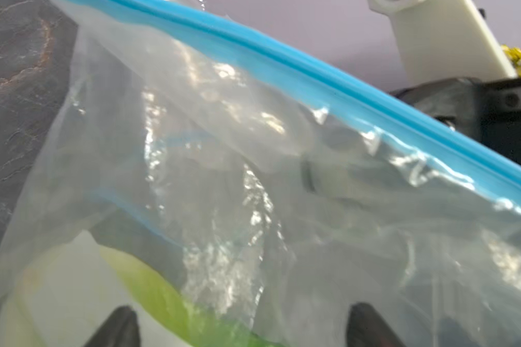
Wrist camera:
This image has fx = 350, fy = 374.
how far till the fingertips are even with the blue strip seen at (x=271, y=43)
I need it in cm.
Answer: 3.1
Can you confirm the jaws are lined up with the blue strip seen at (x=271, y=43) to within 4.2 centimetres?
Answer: Nope
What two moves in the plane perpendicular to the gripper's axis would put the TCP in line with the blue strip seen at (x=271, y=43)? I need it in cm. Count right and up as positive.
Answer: (0.9, 6.5)
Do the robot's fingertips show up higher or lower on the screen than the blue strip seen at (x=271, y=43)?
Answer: Lower
